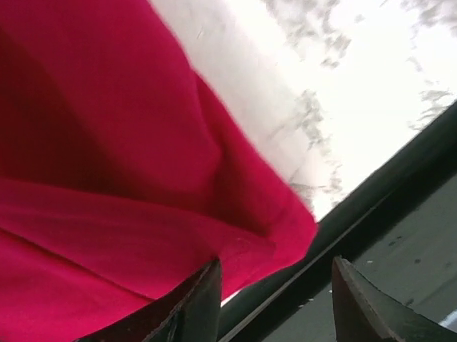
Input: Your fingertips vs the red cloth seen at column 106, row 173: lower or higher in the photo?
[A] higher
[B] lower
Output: [B]
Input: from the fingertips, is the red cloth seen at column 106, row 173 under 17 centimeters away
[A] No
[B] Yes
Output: [B]
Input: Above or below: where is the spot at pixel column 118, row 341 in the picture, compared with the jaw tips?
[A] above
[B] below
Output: [B]
